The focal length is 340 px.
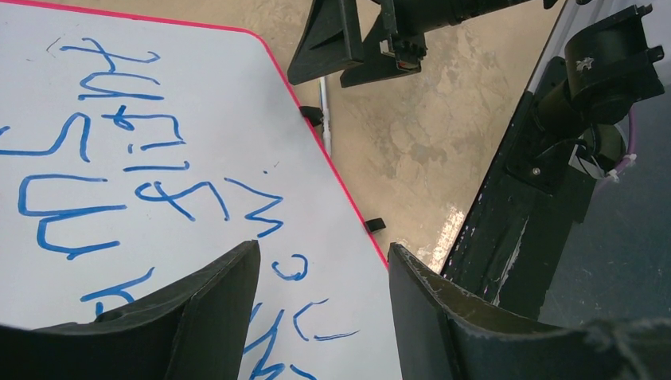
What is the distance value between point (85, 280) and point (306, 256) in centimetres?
15.9

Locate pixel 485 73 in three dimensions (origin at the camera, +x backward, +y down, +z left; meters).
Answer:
(-0.464, -0.159, -0.206)

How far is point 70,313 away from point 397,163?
0.333 meters

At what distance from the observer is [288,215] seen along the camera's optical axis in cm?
31.4

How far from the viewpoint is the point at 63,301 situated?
0.642ft

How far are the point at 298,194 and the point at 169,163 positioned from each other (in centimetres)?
11.5

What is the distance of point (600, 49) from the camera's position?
31.8 cm

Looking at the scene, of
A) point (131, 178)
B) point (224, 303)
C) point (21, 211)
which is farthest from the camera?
point (131, 178)

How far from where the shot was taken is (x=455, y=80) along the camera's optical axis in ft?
1.499

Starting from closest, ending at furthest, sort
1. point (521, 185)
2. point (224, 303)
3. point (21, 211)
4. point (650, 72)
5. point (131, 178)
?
point (224, 303)
point (21, 211)
point (131, 178)
point (650, 72)
point (521, 185)

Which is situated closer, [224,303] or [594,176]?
[224,303]

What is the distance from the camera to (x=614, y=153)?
428mm

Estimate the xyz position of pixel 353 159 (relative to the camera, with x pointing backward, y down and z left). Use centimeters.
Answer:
(-41.3, -3.6, -2.2)

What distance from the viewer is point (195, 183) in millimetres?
276

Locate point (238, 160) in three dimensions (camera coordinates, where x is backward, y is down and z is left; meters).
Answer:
(-0.311, -0.027, 0.088)

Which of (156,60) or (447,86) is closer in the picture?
(156,60)

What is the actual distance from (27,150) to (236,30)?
24.7 centimetres

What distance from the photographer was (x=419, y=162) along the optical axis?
16.47 inches

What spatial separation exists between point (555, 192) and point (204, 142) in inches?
15.80

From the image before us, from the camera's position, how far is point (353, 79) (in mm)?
371

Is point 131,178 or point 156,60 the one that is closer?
point 131,178

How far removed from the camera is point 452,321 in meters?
0.072

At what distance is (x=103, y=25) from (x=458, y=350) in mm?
368
